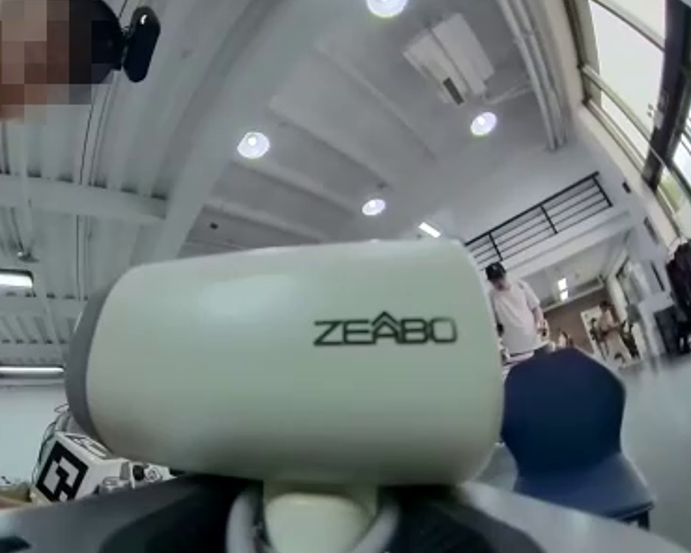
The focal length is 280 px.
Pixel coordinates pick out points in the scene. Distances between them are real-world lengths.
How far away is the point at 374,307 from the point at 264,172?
252.49 inches

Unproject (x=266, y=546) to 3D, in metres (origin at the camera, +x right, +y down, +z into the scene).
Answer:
(-0.023, 0.079, 0.058)

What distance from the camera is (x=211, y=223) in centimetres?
625.2

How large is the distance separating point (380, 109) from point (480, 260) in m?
3.79

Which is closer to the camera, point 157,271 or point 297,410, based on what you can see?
point 297,410

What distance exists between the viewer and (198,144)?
1575 millimetres

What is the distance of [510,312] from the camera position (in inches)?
96.01

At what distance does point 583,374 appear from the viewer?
0.78m

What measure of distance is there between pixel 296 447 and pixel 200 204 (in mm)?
2180

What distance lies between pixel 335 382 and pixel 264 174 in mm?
6467

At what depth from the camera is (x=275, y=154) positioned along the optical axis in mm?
5630

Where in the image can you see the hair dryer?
(297, 365)

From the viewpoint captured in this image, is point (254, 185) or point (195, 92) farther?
point (254, 185)

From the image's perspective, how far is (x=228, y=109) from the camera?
1400mm

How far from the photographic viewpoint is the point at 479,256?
6.12 m

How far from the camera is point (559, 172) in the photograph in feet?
17.00

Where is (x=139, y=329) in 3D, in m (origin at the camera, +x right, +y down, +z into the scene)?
(-0.057, 0.013, 0.066)

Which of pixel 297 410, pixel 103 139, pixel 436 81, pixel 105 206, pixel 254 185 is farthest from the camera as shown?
pixel 254 185
